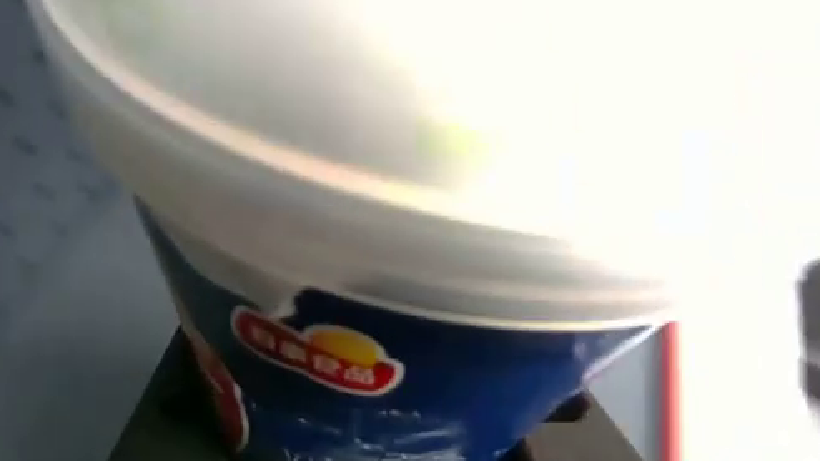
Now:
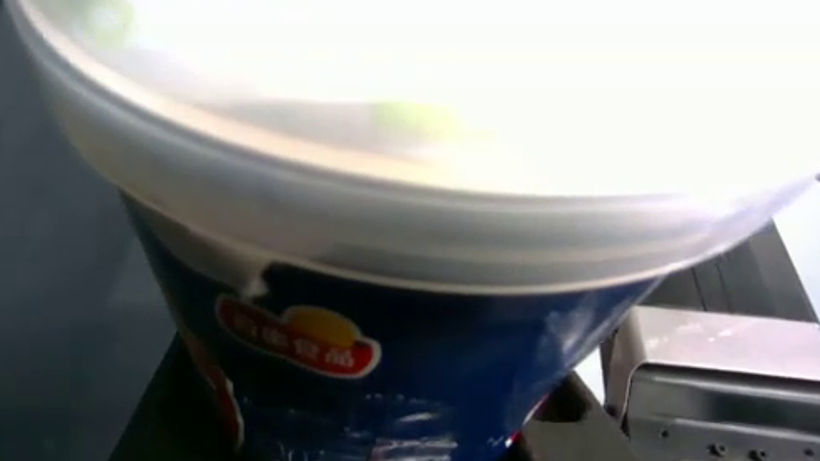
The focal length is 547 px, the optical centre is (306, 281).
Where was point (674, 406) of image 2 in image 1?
out of view
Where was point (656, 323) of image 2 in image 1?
out of view
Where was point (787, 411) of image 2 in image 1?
out of view
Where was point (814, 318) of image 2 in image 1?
out of view
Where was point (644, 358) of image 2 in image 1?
out of view
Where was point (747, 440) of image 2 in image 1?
out of view
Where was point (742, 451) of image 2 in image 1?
out of view
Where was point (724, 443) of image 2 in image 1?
out of view
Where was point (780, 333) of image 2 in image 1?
out of view
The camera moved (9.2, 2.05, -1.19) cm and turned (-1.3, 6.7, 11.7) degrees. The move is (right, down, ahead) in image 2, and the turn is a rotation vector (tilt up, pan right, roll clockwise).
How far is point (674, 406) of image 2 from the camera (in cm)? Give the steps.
In image 1: out of view, so can't triangulate
Depth ~ 39.4 cm
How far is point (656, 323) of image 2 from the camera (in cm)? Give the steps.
In image 1: out of view, so can't triangulate
Depth ~ 40.8 cm
